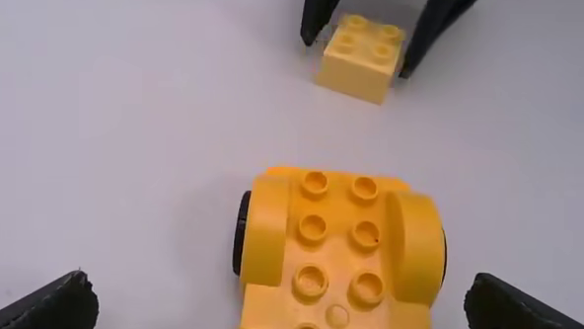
Q1. how much up/down does the arm need to go, in the gripper's frame, to face the wheel near (241, 224) straight on
Use cm.
A1. Up: 0.5 centimetres

Q2. How far forward of the tool tip is the yellow block near (361, 56), along the tool axis?
A. 10.2 centimetres
B. 18.8 centimetres
C. 34.6 centimetres
D. 5.5 centimetres
A2. A

Q3. How far left or right of the fingertips is the wheel near (241, 224)? Use cm.
A3. Left: 1.1 centimetres

Q4. What's the planar correction from the current tool axis to the yellow block near (361, 56)?
A. left: 3.7 centimetres / down: 3.7 centimetres
B. left: 3.7 centimetres / up: 3.7 centimetres
C. right: 3.7 centimetres / down: 3.7 centimetres
D. right: 3.7 centimetres / up: 3.7 centimetres
A4. D

Q5. If the gripper moves 3.4 centimetres in the direction it points, is it still short of the wheel near (241, 224), or not?
A. No
B. Yes
A5. A

